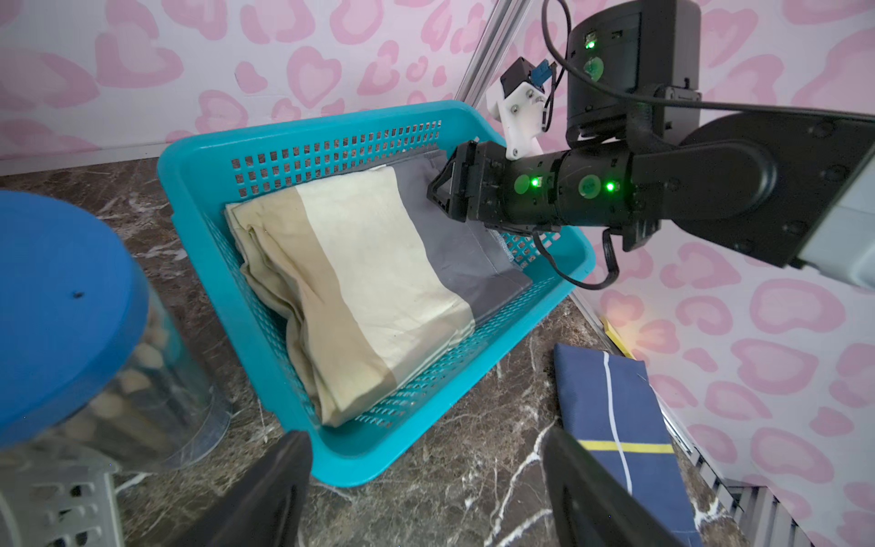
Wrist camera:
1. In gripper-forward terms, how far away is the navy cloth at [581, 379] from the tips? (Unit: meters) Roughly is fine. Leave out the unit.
0.21
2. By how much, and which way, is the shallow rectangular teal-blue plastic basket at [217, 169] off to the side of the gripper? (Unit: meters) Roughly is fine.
left by 0.17
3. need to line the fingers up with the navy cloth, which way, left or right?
right
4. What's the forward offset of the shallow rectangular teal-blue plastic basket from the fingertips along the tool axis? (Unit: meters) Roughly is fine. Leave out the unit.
0.19
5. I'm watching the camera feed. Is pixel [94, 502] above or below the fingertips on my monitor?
below
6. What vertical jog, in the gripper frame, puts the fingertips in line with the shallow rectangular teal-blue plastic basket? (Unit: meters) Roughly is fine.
up by 0.05
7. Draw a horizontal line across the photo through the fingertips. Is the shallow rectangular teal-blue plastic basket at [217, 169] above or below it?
above
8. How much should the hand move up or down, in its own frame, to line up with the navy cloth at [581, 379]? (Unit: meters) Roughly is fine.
down by 0.19
